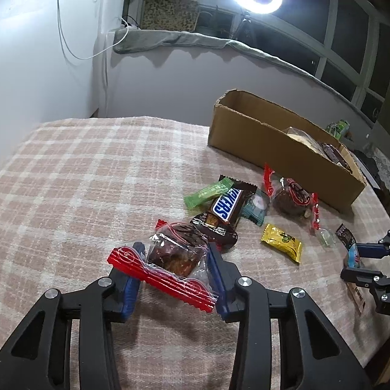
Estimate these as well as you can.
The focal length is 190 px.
Question: Need to know how much deeper the spot at pixel column 115, row 168 is than the yellow packet near column 282, row 242. (in mm)
Answer: 35

Question: i need the depth for the cloth-covered table near column 58, row 195
(in mm)
Answer: 150

Question: What's the distance to the spot at pixel column 61, row 320 from the camera position in mm?
Answer: 46

Question: I need to know: is the spot at pixel column 158, row 65 over 1000mm from the camera? Reply YES or NO.
Answer: NO

Question: Need the closer of the spot at pixel column 301, row 182 and the spot at pixel column 314, row 85 to the camera.
Answer: spot at pixel column 301, row 182

Question: Is the spot at pixel column 79, row 102 less than 200mm from the camera? Reply YES or NO.
Answer: NO

Question: How far into the scene is the spot at pixel column 238, row 81, counting from the camera in mm?
Answer: 610

